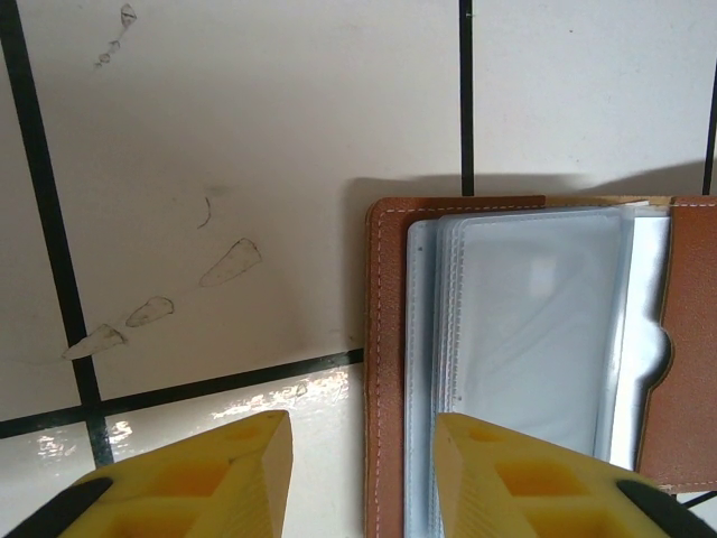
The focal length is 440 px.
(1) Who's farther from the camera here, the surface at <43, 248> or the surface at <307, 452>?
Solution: surface at <307, 452>
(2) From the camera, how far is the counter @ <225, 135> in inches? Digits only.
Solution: 4
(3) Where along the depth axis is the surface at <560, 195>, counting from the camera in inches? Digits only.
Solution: 5
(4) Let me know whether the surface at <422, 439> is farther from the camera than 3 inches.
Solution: Yes
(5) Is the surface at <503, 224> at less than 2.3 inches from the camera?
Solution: No
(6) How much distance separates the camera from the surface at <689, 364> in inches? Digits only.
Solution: 6
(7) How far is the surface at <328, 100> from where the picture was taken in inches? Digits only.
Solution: 4
